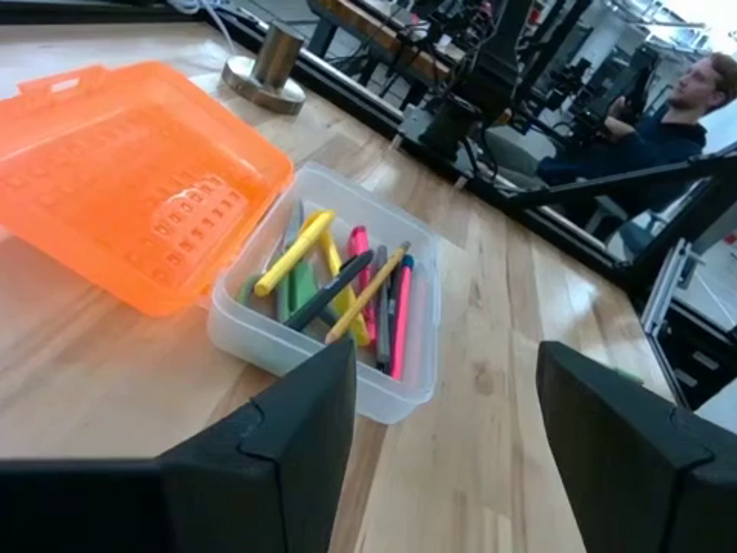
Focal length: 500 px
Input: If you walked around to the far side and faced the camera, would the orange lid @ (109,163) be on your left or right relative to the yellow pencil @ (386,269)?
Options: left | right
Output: right
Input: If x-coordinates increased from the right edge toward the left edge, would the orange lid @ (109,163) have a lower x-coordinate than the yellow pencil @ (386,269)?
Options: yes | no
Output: no
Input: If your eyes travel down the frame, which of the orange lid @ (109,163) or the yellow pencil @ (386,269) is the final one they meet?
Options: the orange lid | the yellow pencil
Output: the yellow pencil
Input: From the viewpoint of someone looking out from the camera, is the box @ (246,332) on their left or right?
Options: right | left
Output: left
